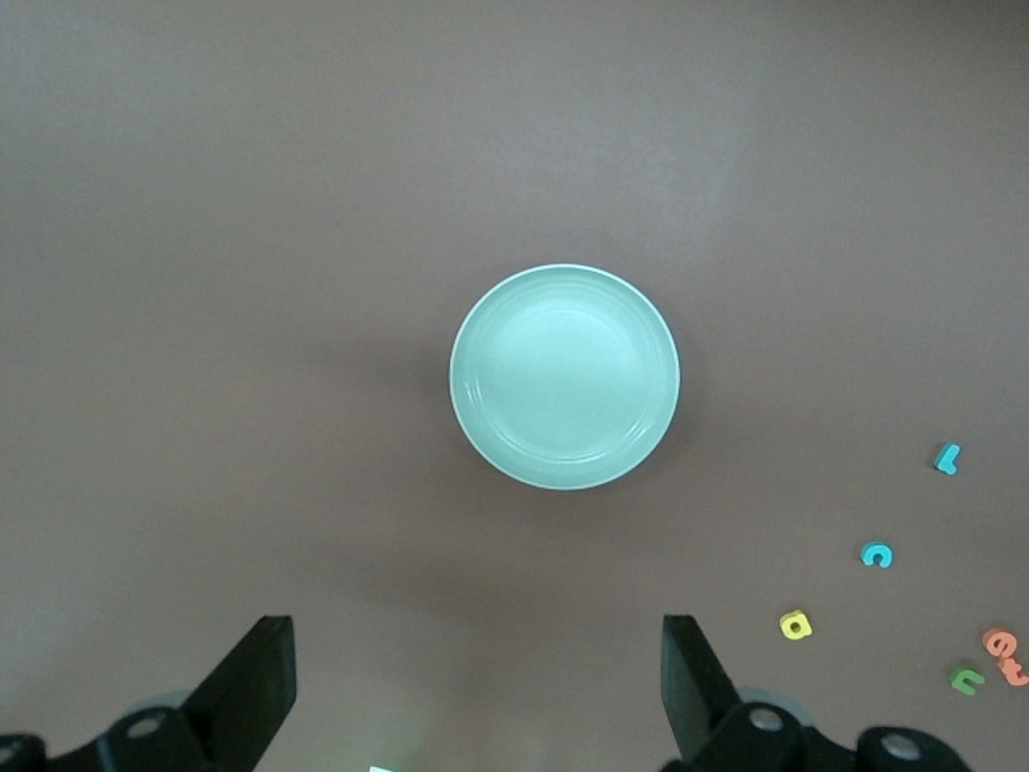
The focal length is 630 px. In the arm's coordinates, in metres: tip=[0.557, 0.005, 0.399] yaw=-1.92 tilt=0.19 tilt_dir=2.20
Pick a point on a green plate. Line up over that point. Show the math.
Green plate: pixel (563, 361)
Where the gripper would land: (554, 354)
Offset right in the image ≈ 0.007 m
Offset up in the image ≈ -0.006 m
Image right, in the arm's axes = (cos(yaw), sin(yaw)) = (cos(-1.92), sin(-1.92)) = (-0.342, -0.940)
Image up, in the arm's axes = (-sin(yaw), cos(yaw)) = (0.940, -0.342)
Move = offset right × image right + offset up × image up = 0.007 × (-0.342, -0.940) + (-0.006) × (0.940, -0.342) = (-0.008, -0.005) m
Goal = tip + move = (0.557, 0.005) + (-0.008, -0.005) = (0.549, 0.000) m
Distance to move = √((-0.008)² + (-0.005)²) = 0.009 m
Lined up before moving (within 0.02 m)? 0.009 < 0.02, so yes
